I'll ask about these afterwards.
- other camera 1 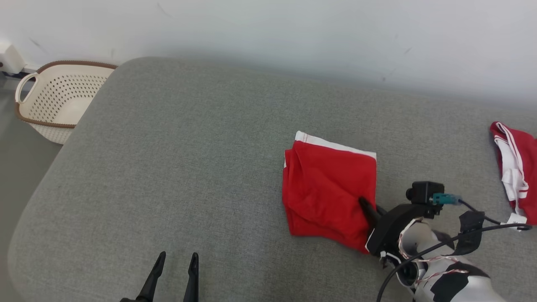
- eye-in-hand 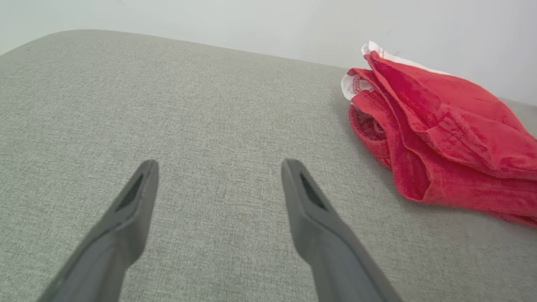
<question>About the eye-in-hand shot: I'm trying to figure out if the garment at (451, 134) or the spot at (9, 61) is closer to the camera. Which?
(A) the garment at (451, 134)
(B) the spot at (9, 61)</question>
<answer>A</answer>
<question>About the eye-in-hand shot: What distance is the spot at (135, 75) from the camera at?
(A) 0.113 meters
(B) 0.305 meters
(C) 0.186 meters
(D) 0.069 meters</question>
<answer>B</answer>
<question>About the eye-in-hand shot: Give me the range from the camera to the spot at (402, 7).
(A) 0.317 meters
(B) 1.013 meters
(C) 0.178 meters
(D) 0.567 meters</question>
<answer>D</answer>
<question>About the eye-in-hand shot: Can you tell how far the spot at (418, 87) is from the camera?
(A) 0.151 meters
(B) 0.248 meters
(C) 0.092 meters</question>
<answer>B</answer>
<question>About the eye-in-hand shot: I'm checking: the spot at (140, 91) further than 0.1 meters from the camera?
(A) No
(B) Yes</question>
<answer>B</answer>
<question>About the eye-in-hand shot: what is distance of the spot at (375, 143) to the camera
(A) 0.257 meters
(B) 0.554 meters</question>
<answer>A</answer>
